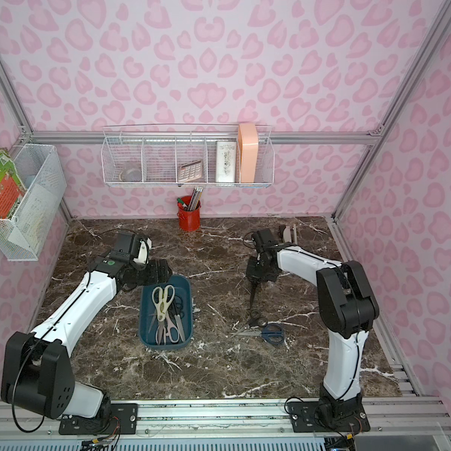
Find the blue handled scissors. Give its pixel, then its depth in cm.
(256, 326), 91.8 cm
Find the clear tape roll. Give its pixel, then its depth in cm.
(129, 175), 94.5 cm
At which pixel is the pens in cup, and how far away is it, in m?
(196, 197), 1.139 m
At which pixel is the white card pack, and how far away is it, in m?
(226, 151), 0.934 m
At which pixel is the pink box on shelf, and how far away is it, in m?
(248, 140), 0.826 m
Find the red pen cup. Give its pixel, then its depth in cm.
(188, 221), 117.4 cm
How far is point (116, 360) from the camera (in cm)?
85.3
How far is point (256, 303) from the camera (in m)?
0.974
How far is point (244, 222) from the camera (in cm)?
122.1
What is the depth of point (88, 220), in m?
1.234
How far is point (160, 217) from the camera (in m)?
1.240
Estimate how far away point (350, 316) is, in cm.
54.2
